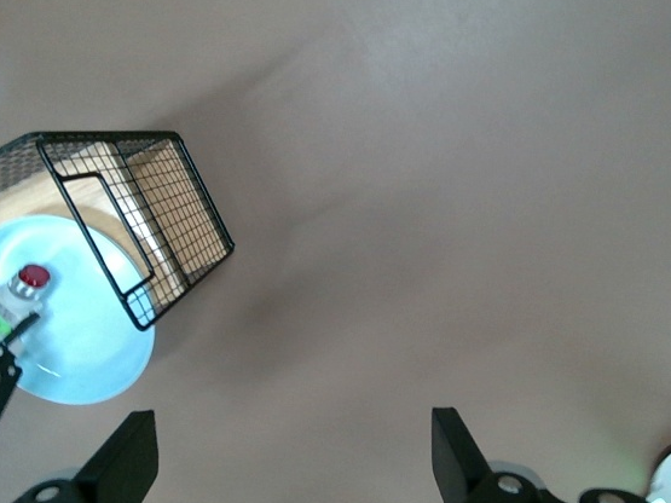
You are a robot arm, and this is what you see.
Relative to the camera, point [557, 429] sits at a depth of 0.609 meters.
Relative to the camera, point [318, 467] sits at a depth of 0.654 meters.
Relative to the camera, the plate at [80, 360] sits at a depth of 0.452 meters.
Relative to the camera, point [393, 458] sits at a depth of 0.640 meters.
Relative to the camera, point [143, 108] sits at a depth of 0.543 meters.
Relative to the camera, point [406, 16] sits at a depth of 0.495 meters.
